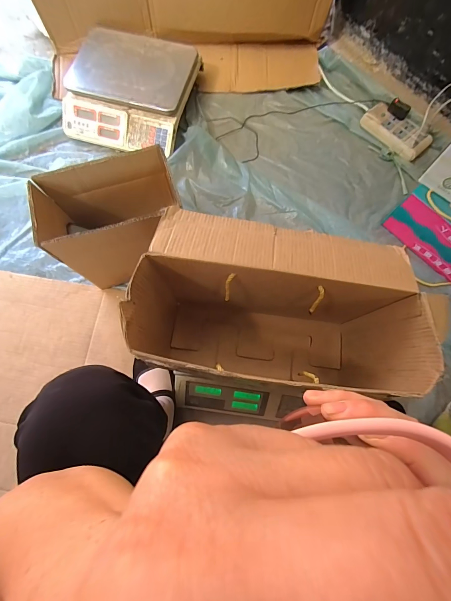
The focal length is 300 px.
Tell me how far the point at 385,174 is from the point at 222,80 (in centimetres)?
58.8

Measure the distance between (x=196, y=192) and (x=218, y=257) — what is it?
0.51 meters

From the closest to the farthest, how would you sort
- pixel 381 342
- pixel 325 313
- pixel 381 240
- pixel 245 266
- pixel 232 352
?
pixel 245 266
pixel 381 342
pixel 325 313
pixel 232 352
pixel 381 240

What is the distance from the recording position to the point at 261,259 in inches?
15.27

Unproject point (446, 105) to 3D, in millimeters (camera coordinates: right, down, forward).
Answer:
(609, -538, 826)

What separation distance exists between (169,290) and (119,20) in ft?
3.14

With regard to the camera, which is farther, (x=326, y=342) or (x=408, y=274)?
(x=326, y=342)

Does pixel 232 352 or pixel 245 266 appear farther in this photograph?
pixel 232 352

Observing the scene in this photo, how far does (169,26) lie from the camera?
0.94 m

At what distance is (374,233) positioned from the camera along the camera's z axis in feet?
2.64

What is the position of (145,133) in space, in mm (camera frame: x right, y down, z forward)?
(-223, -468, 840)

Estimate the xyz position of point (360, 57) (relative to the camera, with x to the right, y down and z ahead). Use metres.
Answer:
(0.429, -0.773, 0.954)

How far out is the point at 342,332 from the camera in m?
0.62

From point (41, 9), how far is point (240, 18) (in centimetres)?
57.3

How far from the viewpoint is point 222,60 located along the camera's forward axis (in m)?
0.96

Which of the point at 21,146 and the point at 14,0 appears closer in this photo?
the point at 21,146

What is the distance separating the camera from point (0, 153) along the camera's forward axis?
86.5 cm

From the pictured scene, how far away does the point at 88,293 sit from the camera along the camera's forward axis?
76.9 centimetres

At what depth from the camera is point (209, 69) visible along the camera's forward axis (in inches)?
37.61

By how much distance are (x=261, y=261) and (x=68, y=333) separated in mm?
575

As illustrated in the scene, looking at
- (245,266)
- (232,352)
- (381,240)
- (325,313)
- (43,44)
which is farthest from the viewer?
(43,44)

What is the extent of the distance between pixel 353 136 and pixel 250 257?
758 millimetres

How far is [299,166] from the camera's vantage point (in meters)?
0.87
